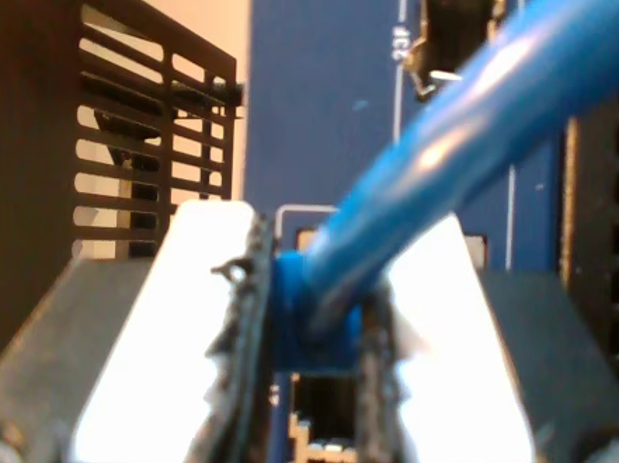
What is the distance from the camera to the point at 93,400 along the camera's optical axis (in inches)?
2.84

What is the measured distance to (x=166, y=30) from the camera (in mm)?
473

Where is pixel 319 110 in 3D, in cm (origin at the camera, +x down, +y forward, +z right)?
(-1.8, 12.8, 0.1)

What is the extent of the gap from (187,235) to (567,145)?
52mm

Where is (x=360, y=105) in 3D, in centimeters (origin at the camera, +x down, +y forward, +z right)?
(-1.9, 12.6, 0.7)

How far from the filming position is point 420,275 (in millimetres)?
91

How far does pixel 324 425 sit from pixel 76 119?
288mm

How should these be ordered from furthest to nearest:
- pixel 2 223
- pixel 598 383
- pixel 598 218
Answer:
pixel 2 223
pixel 598 218
pixel 598 383

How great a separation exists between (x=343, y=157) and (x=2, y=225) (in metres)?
0.24

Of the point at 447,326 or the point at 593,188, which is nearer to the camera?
the point at 447,326

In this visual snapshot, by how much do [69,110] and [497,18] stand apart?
290mm

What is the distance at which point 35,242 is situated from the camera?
1.177 ft

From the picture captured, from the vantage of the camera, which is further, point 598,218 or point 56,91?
point 56,91

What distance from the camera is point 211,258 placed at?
9.6 centimetres

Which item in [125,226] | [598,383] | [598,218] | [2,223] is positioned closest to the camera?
[598,383]

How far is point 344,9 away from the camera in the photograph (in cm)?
12.7

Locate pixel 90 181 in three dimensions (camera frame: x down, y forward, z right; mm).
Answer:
(-23, 405, -102)

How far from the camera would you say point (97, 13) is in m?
0.40

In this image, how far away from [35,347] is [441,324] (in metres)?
0.04

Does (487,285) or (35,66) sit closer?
(487,285)

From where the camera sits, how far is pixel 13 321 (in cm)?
34.7

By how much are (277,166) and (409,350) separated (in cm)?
5.7

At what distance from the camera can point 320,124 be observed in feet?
0.42
